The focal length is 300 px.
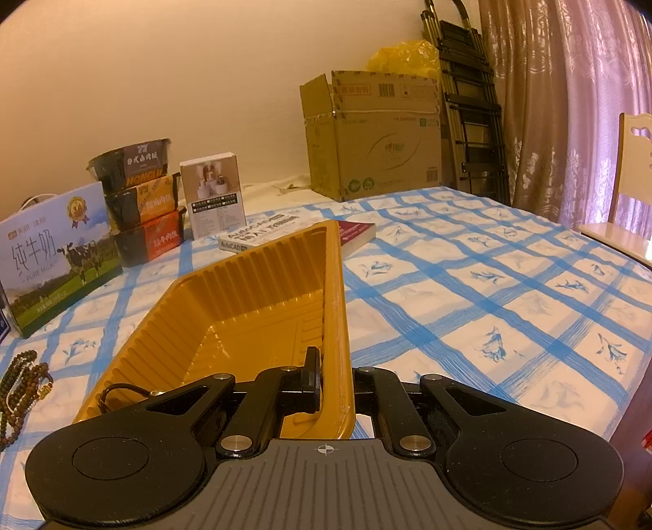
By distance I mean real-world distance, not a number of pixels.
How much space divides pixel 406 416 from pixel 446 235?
1.809 ft

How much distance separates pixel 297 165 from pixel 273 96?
0.33 m

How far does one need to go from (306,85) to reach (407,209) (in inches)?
21.54

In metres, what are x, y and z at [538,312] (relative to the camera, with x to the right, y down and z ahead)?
(0.260, 0.037, 0.306)

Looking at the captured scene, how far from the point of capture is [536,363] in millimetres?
234

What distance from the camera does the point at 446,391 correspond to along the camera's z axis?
0.07 meters

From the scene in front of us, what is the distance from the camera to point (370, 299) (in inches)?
14.45

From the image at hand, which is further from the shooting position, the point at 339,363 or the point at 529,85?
the point at 529,85

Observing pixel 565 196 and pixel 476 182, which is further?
pixel 476 182

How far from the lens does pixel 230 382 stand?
8.9 centimetres

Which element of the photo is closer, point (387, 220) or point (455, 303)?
point (455, 303)

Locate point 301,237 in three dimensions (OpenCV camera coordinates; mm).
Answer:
(-25, -46, 314)

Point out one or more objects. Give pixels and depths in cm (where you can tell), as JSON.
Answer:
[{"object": "cardboard box", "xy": [375, 135], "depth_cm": 81.0}, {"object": "AutoCAD book", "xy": [265, 230], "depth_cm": 59.2}, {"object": "chair", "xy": [628, 196]}, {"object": "small white box", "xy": [214, 196], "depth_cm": 63.5}]

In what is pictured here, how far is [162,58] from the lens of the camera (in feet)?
2.79

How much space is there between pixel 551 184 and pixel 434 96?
955 millimetres

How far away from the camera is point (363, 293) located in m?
0.38

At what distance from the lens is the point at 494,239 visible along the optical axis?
525 millimetres

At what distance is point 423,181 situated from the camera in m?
0.94
